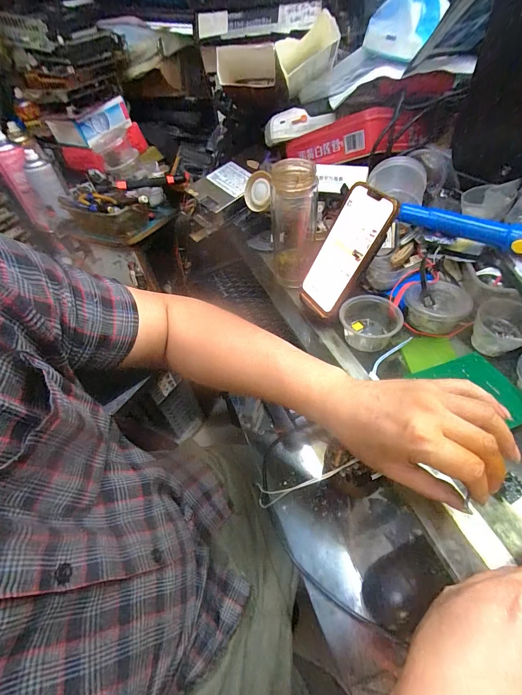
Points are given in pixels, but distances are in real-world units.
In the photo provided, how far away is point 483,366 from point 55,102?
91.0cm

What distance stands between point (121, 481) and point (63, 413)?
13.5cm

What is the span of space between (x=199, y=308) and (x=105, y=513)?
234 millimetres

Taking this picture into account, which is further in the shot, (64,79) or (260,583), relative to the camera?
(64,79)

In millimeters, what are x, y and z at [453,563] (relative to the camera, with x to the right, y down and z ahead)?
(168, 188, 280)

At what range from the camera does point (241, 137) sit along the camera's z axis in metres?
0.759

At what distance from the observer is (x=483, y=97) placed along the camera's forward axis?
0.480 m

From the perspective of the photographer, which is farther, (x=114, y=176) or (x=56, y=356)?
(x=114, y=176)

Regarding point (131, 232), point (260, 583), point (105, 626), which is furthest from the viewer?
point (131, 232)

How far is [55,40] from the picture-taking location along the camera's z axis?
0.597 m

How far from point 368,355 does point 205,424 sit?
0.961 m

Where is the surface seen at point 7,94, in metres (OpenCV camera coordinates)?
(-0.651, -0.650, 0.825)

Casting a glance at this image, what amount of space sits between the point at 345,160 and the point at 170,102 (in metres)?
0.557

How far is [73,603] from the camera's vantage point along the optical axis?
0.815ft

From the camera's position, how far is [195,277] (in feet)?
2.555

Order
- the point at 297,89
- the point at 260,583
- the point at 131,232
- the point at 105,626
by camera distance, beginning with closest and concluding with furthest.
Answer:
1. the point at 105,626
2. the point at 260,583
3. the point at 297,89
4. the point at 131,232

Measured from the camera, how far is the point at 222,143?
0.801 metres

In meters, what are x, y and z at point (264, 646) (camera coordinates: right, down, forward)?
(0.005, 0.392, 0.422)

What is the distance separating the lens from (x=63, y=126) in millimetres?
682

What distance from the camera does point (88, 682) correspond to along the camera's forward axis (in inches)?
9.00

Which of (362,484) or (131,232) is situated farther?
(131,232)

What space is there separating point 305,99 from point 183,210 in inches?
12.33

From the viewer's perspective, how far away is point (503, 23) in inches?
16.34
